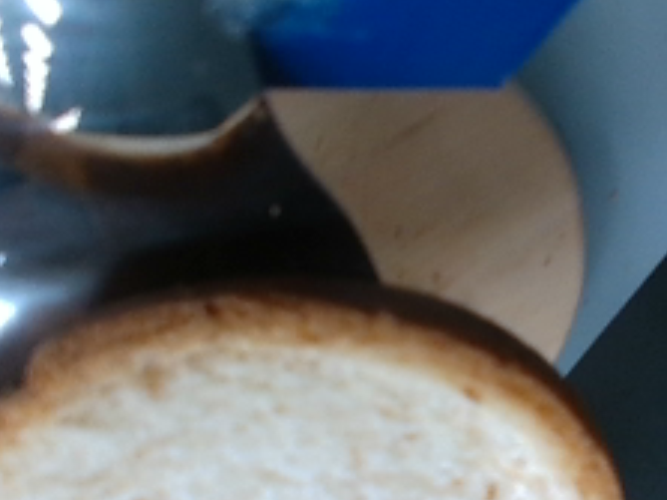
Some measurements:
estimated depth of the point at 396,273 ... 6.4 inches
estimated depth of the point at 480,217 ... 6.3 inches
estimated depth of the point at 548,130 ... 6.1 inches
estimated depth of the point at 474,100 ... 5.9 inches
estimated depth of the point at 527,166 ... 6.2 inches
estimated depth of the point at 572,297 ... 6.8 inches
